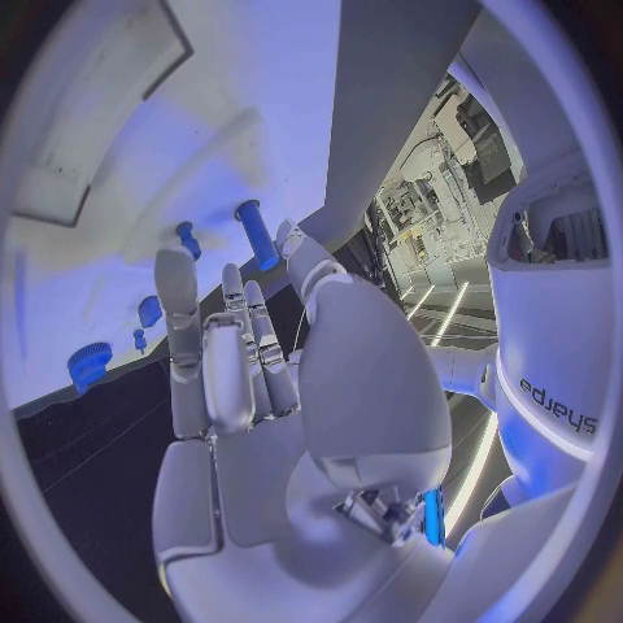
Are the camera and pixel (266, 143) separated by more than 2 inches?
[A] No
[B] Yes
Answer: B
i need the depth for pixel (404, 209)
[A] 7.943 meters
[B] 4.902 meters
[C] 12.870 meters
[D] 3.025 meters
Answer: D
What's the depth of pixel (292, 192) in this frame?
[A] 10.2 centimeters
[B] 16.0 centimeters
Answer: B
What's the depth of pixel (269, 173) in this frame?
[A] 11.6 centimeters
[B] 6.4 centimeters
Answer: A
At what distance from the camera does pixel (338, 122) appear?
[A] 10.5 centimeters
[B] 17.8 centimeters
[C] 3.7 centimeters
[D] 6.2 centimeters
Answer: A
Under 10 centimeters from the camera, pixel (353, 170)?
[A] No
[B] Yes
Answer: A
